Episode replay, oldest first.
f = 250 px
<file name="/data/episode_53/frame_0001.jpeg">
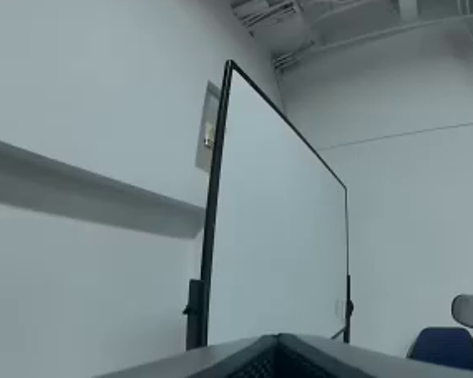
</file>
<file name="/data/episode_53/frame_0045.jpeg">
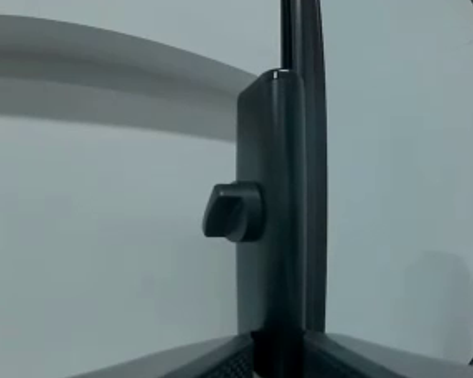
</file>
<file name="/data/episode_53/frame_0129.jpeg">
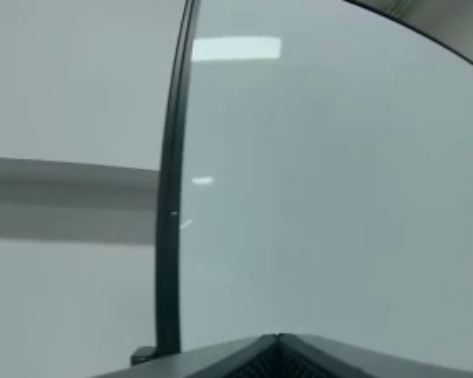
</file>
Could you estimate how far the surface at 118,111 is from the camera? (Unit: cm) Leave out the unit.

60.3

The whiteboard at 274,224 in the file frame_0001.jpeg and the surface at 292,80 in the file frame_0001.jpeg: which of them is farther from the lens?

surface at 292,80 in the file frame_0001.jpeg

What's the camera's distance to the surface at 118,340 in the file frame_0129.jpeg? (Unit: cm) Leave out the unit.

55.5

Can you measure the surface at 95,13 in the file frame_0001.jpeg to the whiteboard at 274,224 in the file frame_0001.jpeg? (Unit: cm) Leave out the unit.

110.3

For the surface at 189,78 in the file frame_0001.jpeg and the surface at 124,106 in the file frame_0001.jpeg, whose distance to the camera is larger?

surface at 189,78 in the file frame_0001.jpeg

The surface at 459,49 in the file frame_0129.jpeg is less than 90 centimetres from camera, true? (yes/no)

No.

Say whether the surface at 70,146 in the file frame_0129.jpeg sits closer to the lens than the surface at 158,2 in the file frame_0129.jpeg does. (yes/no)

Yes.

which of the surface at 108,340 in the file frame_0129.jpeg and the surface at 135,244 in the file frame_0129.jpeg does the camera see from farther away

surface at 135,244 in the file frame_0129.jpeg

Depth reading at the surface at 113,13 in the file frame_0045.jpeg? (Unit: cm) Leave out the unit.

46.9

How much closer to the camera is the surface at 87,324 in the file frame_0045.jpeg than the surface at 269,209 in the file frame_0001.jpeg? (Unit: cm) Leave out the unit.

23.0

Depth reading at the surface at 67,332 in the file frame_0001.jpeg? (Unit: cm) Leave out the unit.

78.6

